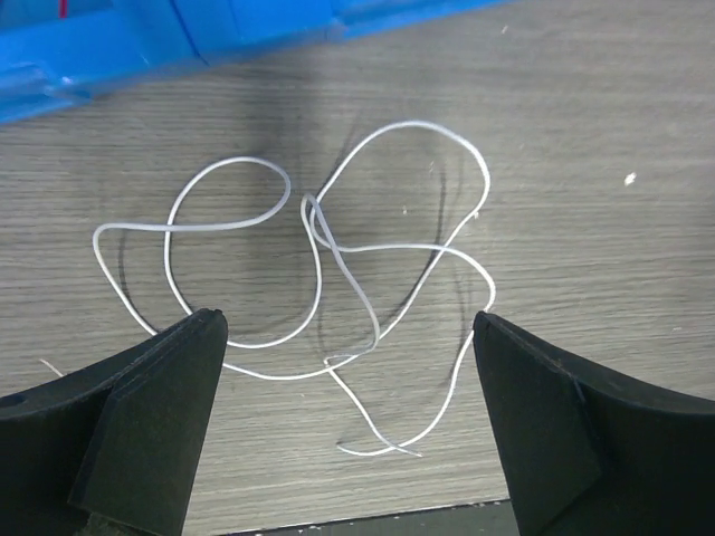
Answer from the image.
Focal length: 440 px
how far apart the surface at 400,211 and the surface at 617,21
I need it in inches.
~4.9 inches
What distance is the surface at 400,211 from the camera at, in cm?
Maybe 19.7 centimetres.
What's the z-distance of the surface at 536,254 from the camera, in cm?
Maybe 21.6 centimetres.
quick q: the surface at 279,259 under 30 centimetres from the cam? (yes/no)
yes
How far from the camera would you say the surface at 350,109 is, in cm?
That's 18.0 centimetres.
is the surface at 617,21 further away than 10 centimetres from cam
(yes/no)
yes
